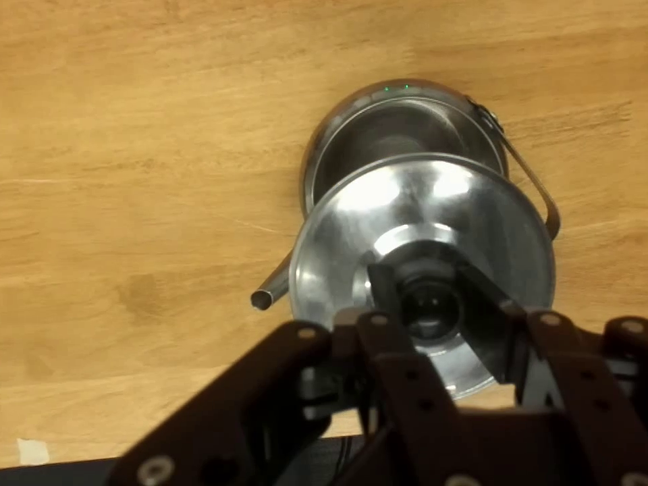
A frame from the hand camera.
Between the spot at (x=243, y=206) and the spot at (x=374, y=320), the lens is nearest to the spot at (x=374, y=320).
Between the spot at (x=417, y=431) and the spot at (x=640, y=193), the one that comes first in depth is the spot at (x=417, y=431).
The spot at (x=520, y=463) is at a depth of 8.2 cm.
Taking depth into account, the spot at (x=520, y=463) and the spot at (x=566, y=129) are 27.2 cm apart.
